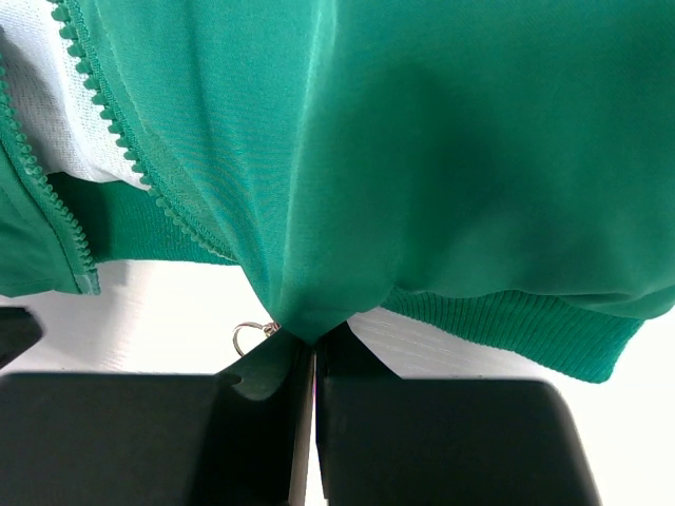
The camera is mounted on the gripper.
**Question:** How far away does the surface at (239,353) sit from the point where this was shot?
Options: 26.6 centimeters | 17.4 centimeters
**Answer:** 17.4 centimeters

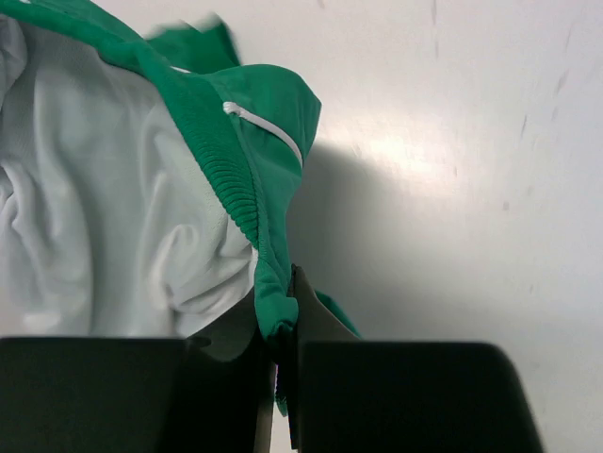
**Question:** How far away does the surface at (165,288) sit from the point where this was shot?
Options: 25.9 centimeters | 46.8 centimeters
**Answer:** 25.9 centimeters

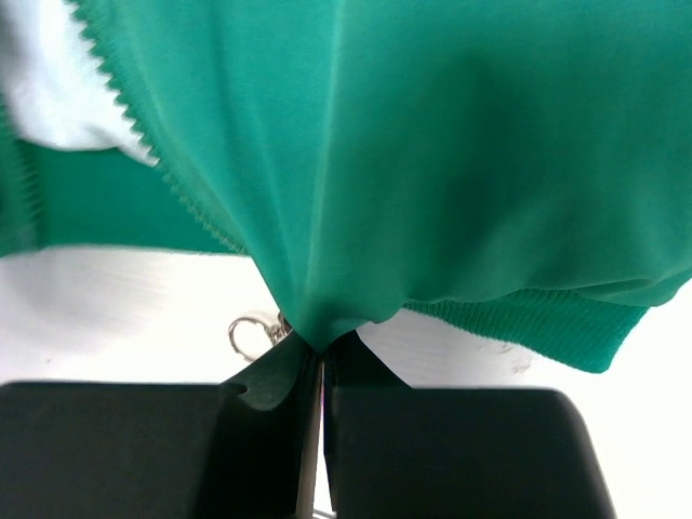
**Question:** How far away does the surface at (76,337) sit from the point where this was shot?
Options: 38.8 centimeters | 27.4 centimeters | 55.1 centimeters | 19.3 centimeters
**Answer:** 19.3 centimeters

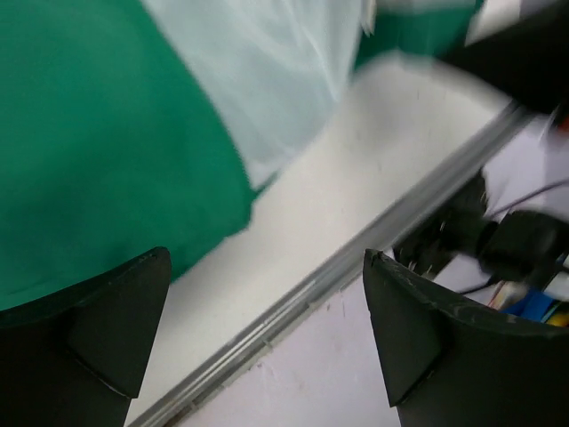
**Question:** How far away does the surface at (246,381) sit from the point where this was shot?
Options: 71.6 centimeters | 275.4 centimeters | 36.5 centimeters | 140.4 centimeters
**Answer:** 36.5 centimeters

